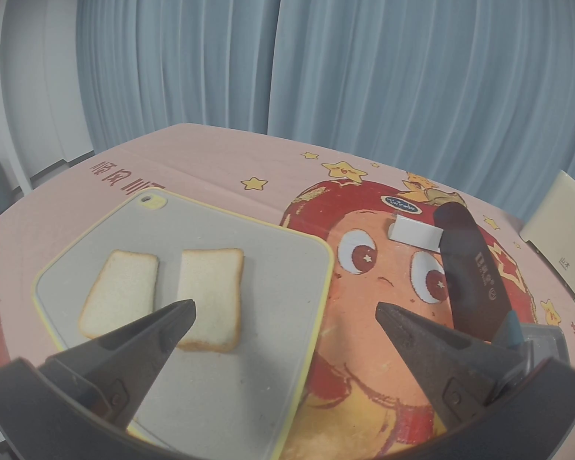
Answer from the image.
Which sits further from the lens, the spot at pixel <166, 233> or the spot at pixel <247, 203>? the spot at pixel <247, 203>
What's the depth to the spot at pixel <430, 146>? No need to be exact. approx. 26 in
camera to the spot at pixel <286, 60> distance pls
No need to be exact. approx. 26 in
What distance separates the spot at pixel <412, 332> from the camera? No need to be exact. approx. 3 in
